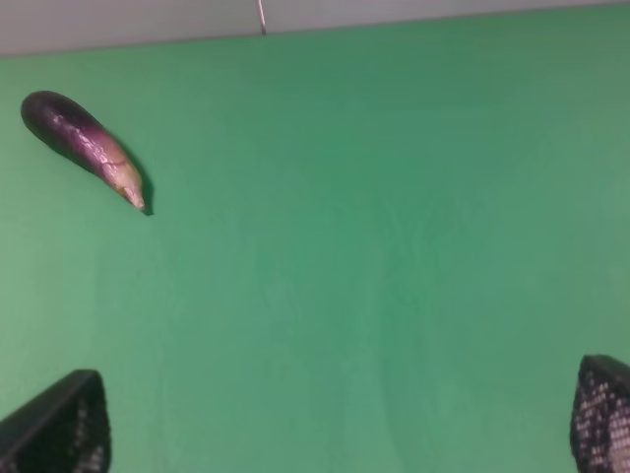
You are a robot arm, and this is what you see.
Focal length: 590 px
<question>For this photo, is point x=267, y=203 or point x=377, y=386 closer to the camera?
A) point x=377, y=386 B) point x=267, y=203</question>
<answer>A</answer>
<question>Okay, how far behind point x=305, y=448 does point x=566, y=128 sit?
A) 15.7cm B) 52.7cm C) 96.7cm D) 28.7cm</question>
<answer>A</answer>
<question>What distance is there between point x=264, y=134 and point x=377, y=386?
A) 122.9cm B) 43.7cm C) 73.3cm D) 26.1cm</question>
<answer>D</answer>
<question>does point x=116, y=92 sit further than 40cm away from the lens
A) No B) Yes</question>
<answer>B</answer>
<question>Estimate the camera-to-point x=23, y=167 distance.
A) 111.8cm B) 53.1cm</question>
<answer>B</answer>
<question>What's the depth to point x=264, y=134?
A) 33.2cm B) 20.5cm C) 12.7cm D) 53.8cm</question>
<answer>D</answer>
